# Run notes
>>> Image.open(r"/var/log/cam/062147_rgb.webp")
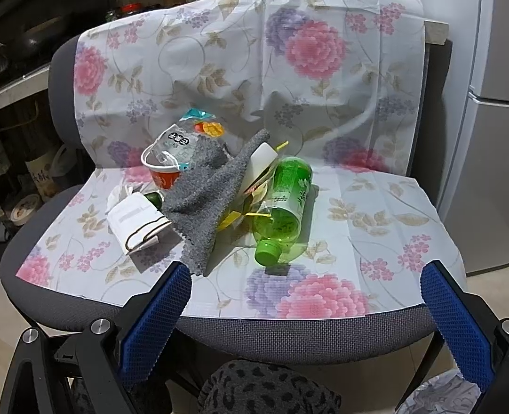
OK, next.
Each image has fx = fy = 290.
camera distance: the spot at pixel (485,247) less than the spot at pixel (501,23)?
no
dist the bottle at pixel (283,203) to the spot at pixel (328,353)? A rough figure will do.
20 centimetres
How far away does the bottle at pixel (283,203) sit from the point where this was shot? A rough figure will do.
39 centimetres
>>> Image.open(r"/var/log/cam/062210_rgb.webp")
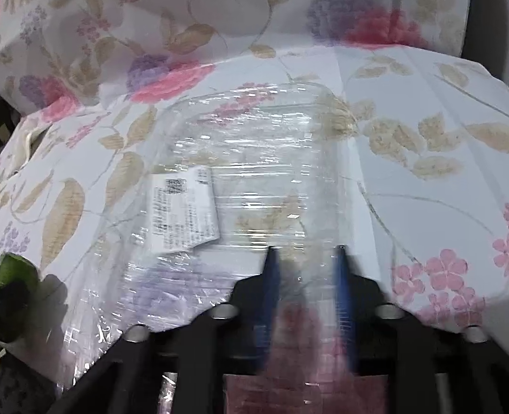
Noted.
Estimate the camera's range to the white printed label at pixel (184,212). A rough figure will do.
17 centimetres
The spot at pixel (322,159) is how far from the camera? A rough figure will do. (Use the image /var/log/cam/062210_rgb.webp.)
17 centimetres
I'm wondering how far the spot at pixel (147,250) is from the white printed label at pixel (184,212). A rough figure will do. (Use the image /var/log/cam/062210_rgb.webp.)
3 centimetres
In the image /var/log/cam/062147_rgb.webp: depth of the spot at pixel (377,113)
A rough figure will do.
48 centimetres
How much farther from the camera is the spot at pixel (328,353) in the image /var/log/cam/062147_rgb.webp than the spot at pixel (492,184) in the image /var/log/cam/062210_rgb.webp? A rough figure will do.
17 centimetres
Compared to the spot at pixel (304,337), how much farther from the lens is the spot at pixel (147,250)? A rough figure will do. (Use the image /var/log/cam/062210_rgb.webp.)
5 centimetres
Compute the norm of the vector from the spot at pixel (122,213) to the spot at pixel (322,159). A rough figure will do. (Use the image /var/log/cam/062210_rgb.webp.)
14 centimetres
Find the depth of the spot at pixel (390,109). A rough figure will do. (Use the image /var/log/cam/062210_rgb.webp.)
18 centimetres
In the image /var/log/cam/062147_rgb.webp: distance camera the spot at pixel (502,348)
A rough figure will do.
5 centimetres
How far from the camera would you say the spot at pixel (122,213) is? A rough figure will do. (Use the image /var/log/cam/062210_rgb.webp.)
18 centimetres
